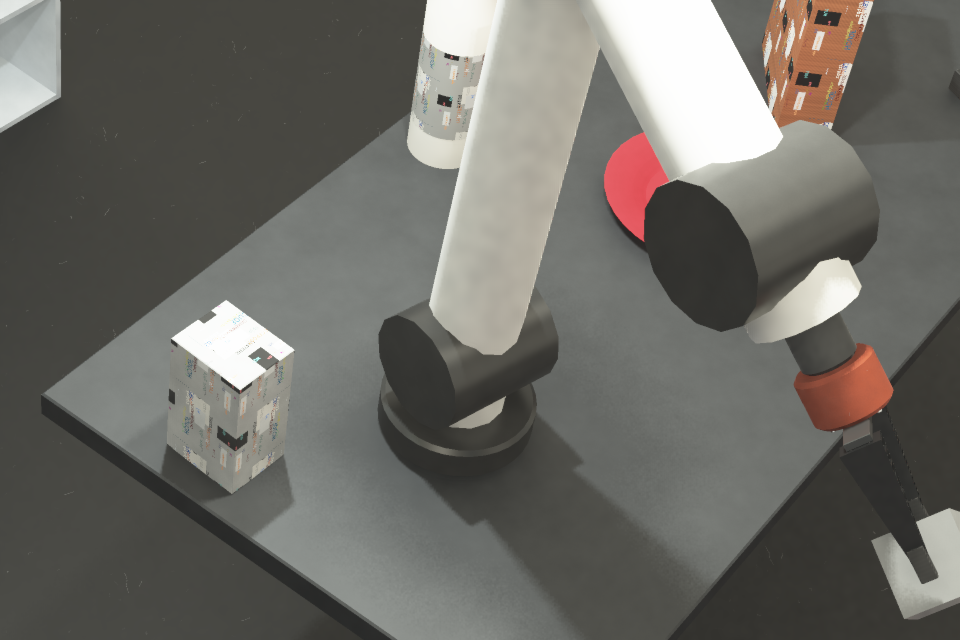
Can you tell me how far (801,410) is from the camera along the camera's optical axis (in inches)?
79.89

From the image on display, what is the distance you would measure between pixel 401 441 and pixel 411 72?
65.40 inches

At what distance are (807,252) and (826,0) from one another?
817 millimetres

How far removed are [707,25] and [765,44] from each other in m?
0.965

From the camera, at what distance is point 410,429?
6.234 feet

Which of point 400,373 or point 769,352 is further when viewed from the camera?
point 769,352

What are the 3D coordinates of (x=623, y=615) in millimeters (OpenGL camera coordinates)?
(124, -255, -1832)

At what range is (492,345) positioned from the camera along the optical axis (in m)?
1.832

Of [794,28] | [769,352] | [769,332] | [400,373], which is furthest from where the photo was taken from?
[794,28]

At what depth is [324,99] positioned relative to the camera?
3410mm

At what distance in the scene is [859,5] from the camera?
2170mm

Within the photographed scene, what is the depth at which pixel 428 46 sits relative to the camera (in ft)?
6.913

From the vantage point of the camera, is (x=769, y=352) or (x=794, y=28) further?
(x=794, y=28)

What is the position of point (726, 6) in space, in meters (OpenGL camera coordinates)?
(0.286, 0.364, -2.462)

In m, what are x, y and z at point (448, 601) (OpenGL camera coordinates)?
(-0.027, -0.241, -1.817)

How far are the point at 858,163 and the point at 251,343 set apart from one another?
1.946 feet

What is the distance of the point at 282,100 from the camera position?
3394mm

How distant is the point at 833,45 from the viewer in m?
2.208

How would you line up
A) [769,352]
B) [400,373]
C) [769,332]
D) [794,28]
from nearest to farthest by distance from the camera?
[769,332]
[400,373]
[769,352]
[794,28]

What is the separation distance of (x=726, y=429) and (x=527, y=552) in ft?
0.833

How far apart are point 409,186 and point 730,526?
0.510 meters

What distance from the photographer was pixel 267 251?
6.832 feet

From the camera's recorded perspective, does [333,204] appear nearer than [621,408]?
No
